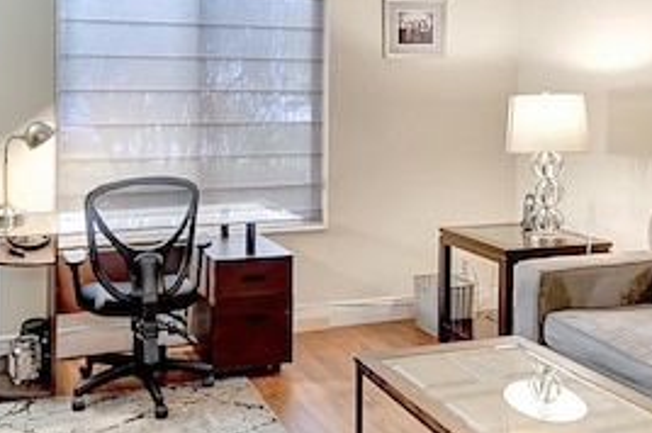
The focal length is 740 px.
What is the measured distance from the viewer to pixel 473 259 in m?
4.69

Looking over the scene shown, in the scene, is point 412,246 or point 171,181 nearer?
point 171,181

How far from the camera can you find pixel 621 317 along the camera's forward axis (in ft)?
10.7

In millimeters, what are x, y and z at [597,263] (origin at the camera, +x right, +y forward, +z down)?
(1171, 3445, 190)

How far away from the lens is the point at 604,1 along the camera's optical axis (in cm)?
405

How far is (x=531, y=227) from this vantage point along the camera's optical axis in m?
4.11

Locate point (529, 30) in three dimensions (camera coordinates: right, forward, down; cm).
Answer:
(122, 459, -115)

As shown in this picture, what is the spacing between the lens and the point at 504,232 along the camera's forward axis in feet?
13.4

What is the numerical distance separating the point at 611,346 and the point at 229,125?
216 cm

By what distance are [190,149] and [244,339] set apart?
3.56 feet

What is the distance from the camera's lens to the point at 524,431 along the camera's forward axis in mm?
2183

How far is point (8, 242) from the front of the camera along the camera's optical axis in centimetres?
324

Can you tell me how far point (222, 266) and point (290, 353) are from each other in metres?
0.57

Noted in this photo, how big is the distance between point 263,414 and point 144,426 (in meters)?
0.49

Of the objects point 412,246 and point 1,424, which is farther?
point 412,246

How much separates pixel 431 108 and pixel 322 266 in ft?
3.79

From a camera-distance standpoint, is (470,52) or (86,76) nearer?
(86,76)

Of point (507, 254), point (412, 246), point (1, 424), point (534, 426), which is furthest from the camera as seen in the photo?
point (412, 246)

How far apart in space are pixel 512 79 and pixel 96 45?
256 centimetres

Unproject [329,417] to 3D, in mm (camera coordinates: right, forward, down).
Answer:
(-1, 3202, 821)

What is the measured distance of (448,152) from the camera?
180 inches

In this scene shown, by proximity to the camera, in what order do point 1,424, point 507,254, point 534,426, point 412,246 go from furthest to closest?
point 412,246 → point 507,254 → point 1,424 → point 534,426

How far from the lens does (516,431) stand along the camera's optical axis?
2.18 metres
